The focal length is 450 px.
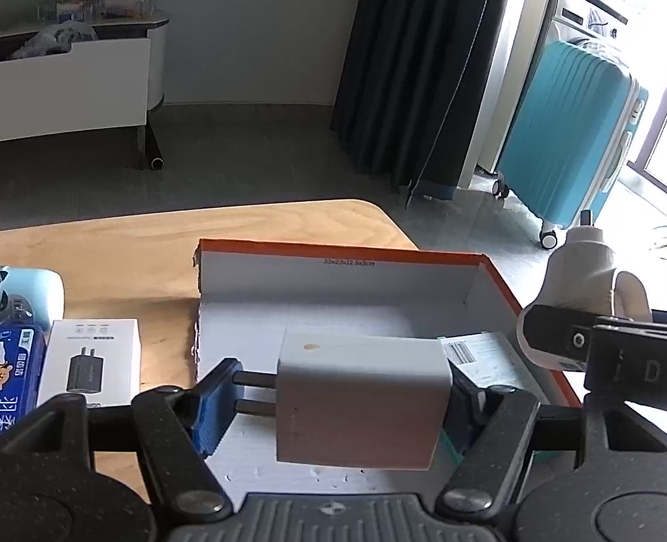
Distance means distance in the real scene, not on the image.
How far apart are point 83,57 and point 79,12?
0.655 feet

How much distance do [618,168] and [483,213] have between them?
457 millimetres

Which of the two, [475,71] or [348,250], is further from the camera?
[475,71]

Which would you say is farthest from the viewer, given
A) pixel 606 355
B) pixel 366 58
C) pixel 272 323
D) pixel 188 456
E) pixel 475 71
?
pixel 366 58

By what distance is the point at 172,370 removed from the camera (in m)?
0.261

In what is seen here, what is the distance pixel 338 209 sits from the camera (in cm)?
45.7

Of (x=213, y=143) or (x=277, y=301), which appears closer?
(x=277, y=301)

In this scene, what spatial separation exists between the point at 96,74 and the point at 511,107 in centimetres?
132.3

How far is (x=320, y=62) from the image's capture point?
149.8 cm

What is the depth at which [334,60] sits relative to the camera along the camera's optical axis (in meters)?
1.515

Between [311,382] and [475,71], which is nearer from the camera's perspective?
[311,382]

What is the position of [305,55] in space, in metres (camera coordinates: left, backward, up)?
(0.100, -1.465, 0.755)

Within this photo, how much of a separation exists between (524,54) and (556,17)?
0.611ft

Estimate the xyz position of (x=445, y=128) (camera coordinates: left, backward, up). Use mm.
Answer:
(-307, -1181, 390)

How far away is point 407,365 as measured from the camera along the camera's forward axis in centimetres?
11.6

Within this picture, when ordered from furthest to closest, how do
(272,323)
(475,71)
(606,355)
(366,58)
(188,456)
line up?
(366,58)
(475,71)
(272,323)
(606,355)
(188,456)

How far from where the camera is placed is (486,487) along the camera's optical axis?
63 millimetres

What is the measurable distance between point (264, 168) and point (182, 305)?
3.454 ft

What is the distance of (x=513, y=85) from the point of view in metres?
1.420

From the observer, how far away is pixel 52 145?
1191 millimetres

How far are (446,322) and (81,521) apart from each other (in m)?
0.318

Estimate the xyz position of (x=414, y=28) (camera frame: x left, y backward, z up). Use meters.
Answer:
(-0.223, -1.114, 0.668)

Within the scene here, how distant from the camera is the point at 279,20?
1342mm
